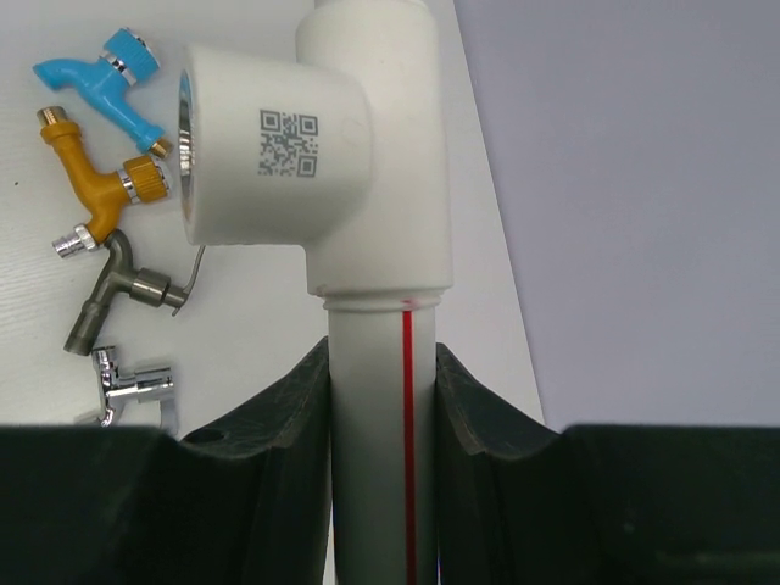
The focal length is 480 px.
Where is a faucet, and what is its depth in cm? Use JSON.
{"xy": [126, 63], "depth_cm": 38.7}
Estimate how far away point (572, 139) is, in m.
0.558
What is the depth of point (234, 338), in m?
0.468
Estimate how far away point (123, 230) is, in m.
0.412
